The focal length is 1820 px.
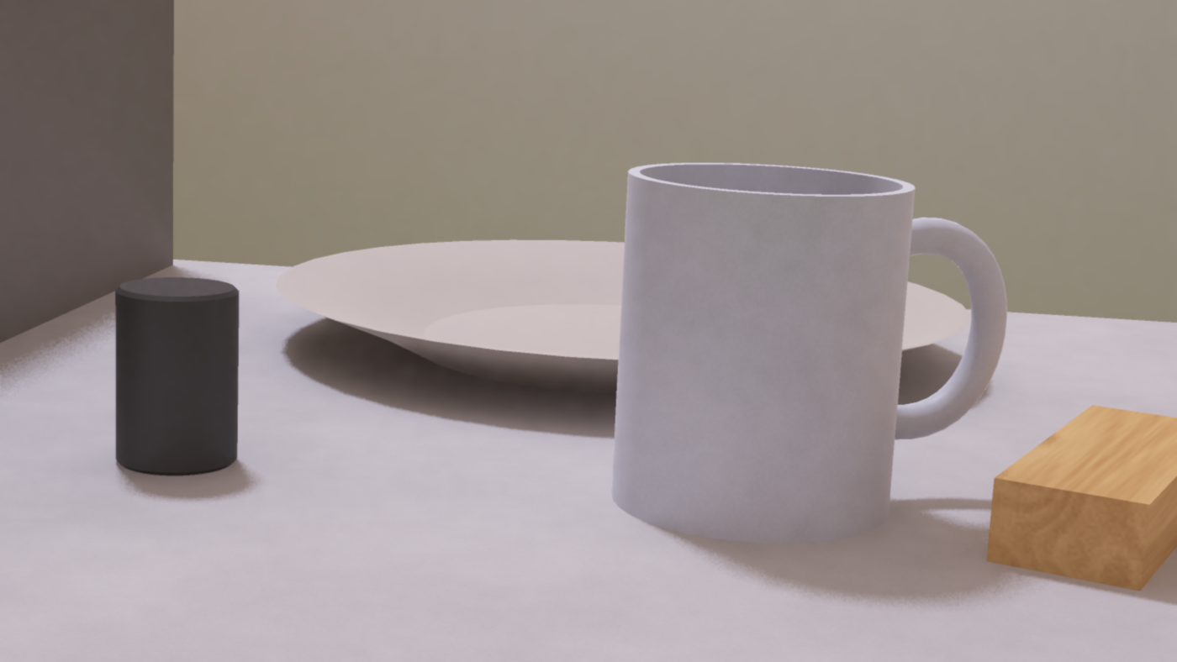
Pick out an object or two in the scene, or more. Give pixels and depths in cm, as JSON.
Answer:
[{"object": "mug", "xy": [778, 348], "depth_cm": 45.6}, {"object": "block", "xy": [1091, 500], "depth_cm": 44.4}]

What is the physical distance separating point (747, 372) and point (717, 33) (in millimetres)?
2822

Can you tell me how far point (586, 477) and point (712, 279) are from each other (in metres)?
0.089

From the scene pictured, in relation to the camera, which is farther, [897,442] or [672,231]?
[897,442]

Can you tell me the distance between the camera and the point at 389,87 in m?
3.428

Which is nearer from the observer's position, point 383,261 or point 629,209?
point 629,209

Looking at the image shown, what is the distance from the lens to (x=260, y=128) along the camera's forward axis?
3524 millimetres

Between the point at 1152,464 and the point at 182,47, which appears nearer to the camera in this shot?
the point at 1152,464

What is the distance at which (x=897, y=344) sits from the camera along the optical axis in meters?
0.478

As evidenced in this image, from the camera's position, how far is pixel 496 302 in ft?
2.494

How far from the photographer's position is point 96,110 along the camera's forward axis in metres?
0.740

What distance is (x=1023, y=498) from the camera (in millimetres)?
452

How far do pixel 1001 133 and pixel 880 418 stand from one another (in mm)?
2725

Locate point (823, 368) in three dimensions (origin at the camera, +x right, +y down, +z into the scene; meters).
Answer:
(0.059, 0.009, 0.459)

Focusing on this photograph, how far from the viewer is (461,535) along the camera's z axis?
0.460m

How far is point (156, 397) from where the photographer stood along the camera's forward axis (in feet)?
1.626

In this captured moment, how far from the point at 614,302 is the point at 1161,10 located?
245.7 cm

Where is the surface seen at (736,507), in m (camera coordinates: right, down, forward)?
(0.038, 0.045, 0.465)
